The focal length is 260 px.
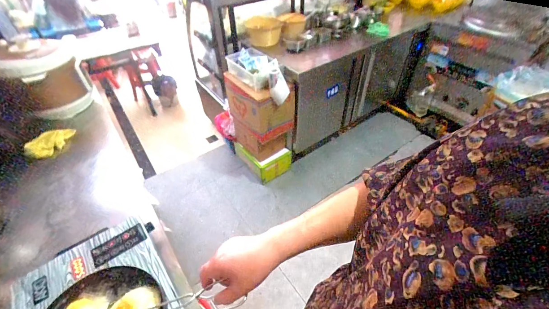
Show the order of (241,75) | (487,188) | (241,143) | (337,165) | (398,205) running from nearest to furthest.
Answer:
(487,188)
(398,205)
(241,75)
(241,143)
(337,165)

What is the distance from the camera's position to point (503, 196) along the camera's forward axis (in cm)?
18.7

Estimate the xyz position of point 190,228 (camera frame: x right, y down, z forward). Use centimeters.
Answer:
(-48.8, 42.8, 150.9)

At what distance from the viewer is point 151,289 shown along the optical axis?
528mm

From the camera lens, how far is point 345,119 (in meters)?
1.956

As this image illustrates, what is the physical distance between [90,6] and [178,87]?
0.813 meters

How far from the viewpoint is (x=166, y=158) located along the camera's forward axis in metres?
2.321

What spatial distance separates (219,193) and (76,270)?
1.105 meters

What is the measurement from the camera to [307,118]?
1674 mm

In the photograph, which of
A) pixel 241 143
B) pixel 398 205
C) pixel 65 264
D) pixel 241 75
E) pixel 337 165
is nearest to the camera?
pixel 398 205

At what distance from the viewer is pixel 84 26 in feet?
6.938

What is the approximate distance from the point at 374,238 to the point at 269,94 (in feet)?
3.798

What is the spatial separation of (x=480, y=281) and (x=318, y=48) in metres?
1.690

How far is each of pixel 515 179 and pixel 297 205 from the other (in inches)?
62.50

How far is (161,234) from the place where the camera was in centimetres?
72.0

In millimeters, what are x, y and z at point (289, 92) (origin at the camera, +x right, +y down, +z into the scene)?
(82, -338, 1413)

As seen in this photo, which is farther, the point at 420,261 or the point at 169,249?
the point at 169,249

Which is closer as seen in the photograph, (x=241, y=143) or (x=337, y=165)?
(x=241, y=143)

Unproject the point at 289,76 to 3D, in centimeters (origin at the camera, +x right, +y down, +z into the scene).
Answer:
(7.7, -40.0, 132.7)

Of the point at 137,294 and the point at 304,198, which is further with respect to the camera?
the point at 304,198

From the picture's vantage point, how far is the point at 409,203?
0.886 ft

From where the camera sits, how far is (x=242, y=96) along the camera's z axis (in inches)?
55.27

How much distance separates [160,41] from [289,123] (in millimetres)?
1342
